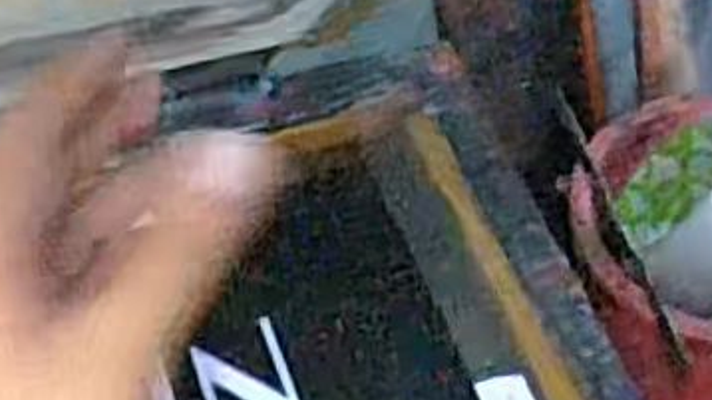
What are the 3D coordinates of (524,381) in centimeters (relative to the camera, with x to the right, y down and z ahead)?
(6.7, 7.2, 52.8)

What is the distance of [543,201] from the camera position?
606 millimetres

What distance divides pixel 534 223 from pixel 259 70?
0.517 feet

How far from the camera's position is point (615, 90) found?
0.764m

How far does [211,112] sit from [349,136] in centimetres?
6.4

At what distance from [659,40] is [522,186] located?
0.198m

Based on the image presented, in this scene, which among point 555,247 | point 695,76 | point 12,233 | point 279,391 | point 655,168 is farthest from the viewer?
point 695,76

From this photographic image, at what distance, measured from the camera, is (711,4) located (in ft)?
2.380

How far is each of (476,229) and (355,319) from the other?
0.079 meters

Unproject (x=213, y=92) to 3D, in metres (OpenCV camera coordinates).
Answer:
(-0.066, -0.050, 0.624)

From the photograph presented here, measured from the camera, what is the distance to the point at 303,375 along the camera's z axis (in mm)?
525

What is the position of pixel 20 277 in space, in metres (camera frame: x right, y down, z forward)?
(-0.078, 0.018, 0.313)

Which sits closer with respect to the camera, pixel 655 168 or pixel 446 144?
pixel 446 144

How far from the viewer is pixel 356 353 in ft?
1.745

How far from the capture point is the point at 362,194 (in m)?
0.592

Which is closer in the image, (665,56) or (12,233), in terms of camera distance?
(12,233)

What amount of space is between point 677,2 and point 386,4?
6.70 inches

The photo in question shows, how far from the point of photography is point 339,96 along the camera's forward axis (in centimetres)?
62.1

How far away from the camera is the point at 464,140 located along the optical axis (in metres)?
0.615

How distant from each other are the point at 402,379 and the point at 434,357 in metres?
0.016

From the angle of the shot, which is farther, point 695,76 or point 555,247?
point 695,76

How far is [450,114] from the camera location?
2.022ft

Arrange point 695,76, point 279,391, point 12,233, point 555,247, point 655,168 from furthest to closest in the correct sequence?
1. point 695,76
2. point 655,168
3. point 555,247
4. point 279,391
5. point 12,233
